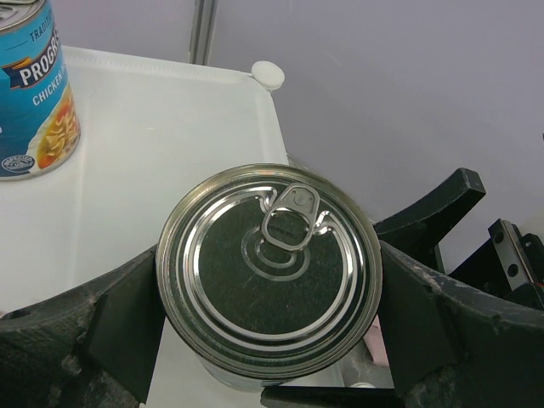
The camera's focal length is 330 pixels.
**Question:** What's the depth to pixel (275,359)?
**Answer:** 9.9 centimeters.

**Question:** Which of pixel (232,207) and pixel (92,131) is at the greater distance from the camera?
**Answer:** Pixel (92,131).

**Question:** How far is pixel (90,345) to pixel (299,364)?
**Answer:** 5.7 centimeters.

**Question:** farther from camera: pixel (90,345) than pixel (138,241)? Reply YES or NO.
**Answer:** NO.

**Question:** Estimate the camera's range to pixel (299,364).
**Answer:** 9.9 centimeters.

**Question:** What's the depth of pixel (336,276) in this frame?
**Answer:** 10.9 centimeters.

